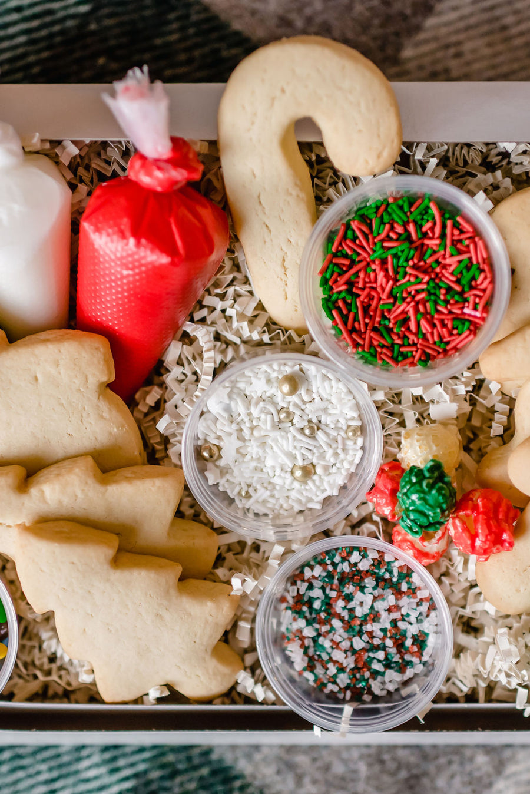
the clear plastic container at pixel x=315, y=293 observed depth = 0.314 metres.
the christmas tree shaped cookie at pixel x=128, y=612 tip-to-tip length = 0.089 metres.
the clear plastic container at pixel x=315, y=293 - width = 0.070 metres.
